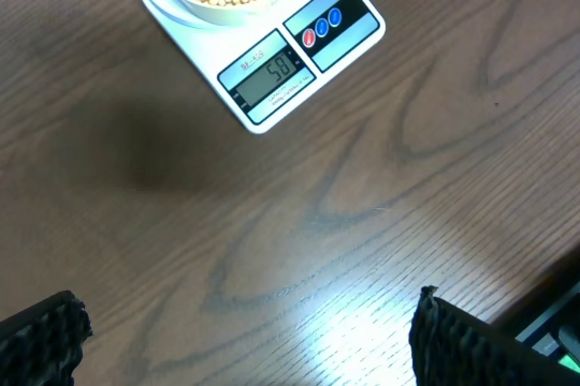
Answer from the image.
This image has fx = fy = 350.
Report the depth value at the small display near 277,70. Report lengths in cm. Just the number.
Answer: 29.8
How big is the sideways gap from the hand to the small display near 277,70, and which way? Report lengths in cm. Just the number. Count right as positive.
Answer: +2.3
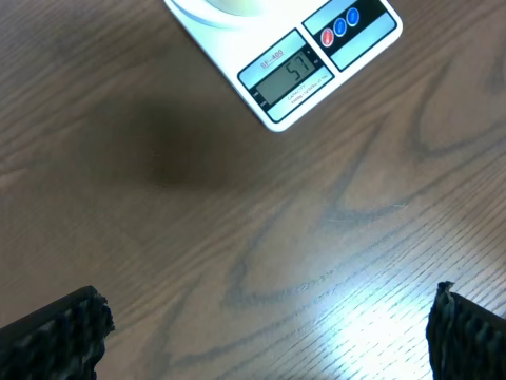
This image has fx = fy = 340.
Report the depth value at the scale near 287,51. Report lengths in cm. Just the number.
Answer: 29.7
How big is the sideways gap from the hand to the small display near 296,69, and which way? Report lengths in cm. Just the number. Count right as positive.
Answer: +2.3
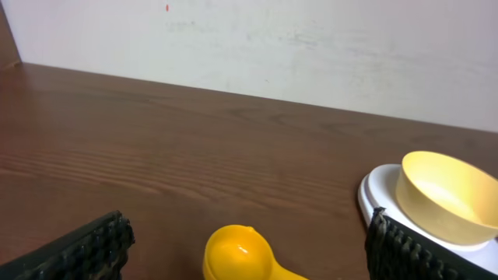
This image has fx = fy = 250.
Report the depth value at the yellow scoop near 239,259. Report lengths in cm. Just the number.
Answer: 24.4
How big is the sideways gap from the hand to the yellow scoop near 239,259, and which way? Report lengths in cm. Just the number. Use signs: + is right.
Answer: -1.1
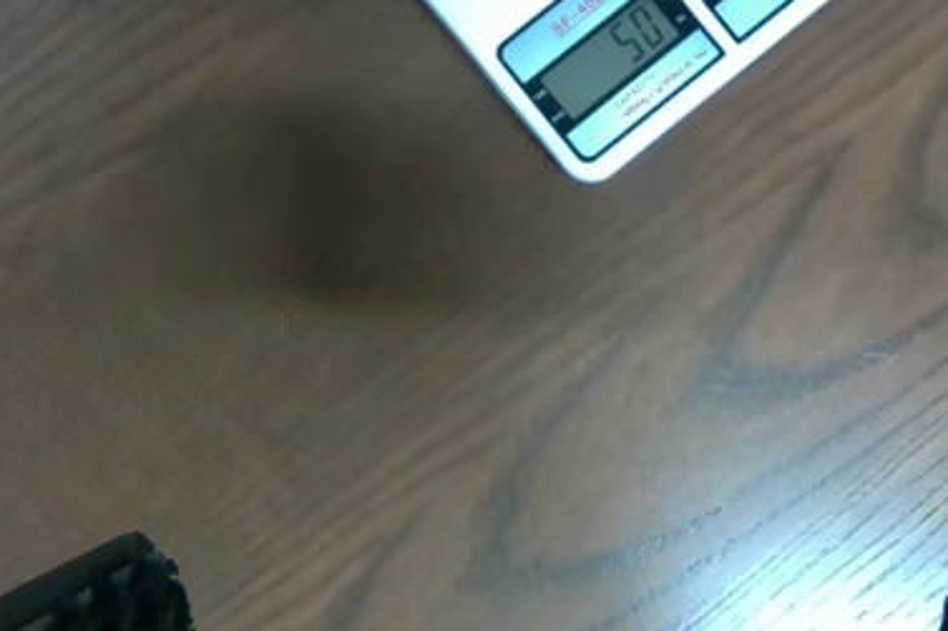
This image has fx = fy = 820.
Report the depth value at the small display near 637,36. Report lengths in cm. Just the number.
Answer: 30.5
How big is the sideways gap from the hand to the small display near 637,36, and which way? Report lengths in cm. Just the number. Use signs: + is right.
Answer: +2.6
